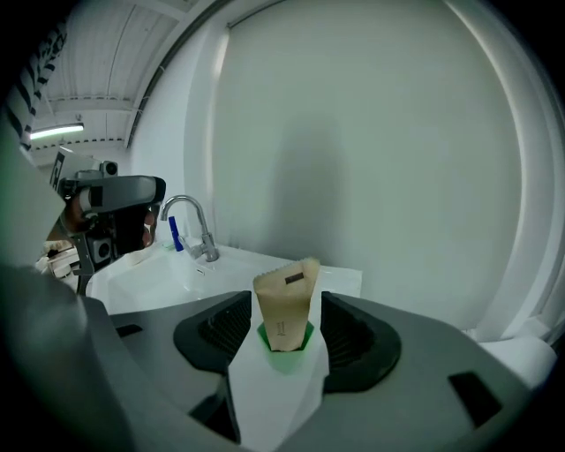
**From where the camera stands, is point (383, 141) or point (369, 263) closer?**
point (383, 141)

**Point (370, 141) and point (246, 206): which is further from the camera?**
point (246, 206)

**what depth is point (355, 111) at
Report lengths in millimetres.**
349

**Less than 320 millimetres between the lens and point (320, 237)? Return a boolean.**
false

**What depth does the camera see point (208, 257) at? Report lengths in millimetres.**
471

